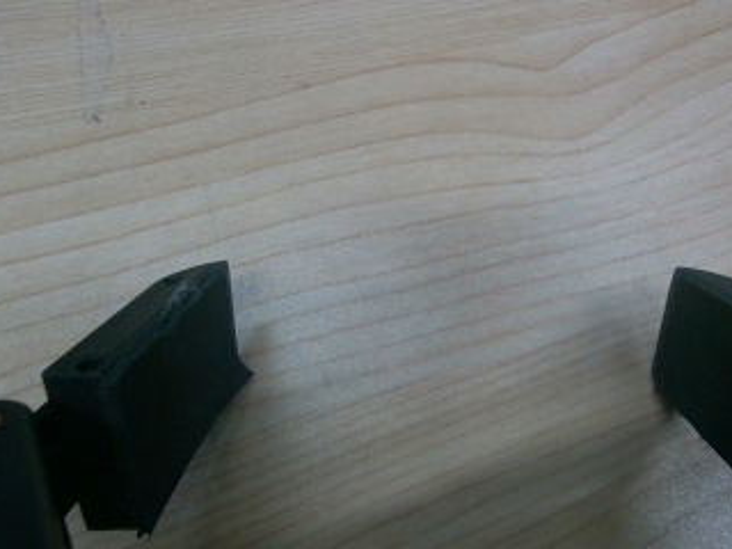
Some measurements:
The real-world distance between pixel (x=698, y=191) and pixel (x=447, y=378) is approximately 78 millimeters.
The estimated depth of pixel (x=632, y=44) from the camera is 137 millimeters.
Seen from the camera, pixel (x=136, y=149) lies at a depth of 129 millimeters.
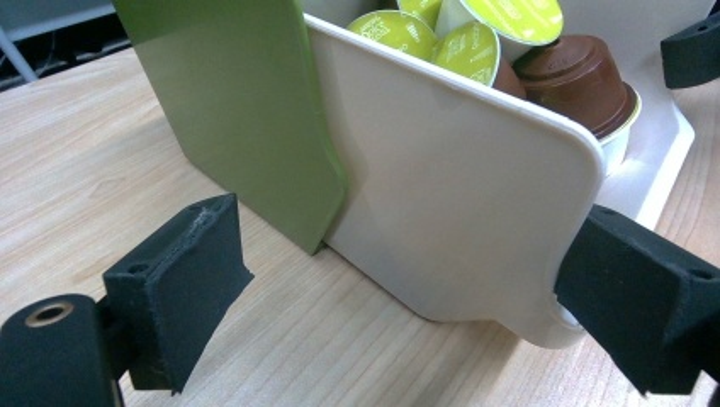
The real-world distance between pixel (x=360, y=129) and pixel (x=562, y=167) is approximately 51 millimeters.
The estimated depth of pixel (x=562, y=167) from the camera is 69 millimeters.
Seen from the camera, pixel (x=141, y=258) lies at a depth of 67 millimeters.
